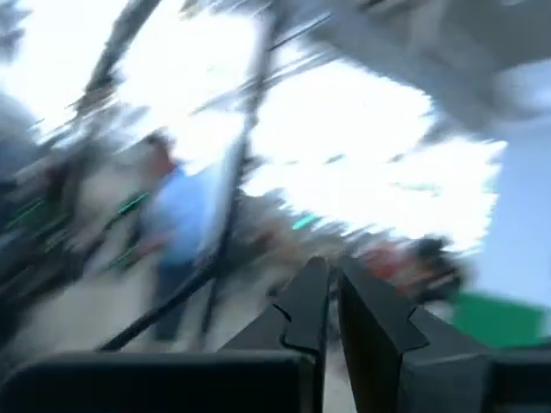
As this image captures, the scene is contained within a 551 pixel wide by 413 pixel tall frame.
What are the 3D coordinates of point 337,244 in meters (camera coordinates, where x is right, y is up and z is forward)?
(0.481, -0.294, 2.952)

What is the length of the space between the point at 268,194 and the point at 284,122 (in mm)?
557

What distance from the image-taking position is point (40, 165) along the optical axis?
220.5 cm

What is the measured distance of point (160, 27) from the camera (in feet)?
8.025

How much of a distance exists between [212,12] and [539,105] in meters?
2.678

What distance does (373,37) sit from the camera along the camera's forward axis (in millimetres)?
2887

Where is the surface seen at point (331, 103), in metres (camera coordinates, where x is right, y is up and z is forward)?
(0.439, 0.805, 2.982)

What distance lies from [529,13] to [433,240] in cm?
184.1

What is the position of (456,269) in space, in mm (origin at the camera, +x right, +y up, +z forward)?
(1499, -519, 3055)

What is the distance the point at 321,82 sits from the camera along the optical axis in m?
2.959

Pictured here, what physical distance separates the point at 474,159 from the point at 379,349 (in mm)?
3703

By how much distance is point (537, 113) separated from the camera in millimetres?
3031

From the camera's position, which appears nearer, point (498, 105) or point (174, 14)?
point (174, 14)

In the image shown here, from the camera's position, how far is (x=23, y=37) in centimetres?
221.9

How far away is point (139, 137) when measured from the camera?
7.784 ft

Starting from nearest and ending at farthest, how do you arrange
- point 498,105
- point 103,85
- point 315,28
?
point 103,85
point 315,28
point 498,105

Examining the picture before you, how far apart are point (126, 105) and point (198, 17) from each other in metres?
0.754

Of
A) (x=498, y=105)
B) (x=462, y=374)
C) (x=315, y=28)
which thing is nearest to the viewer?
(x=462, y=374)

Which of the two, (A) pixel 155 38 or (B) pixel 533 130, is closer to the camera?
(A) pixel 155 38

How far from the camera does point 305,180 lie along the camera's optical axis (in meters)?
2.915

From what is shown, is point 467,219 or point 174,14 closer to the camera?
point 174,14

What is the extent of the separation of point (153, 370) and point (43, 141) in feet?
8.363

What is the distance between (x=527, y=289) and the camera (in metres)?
2.686
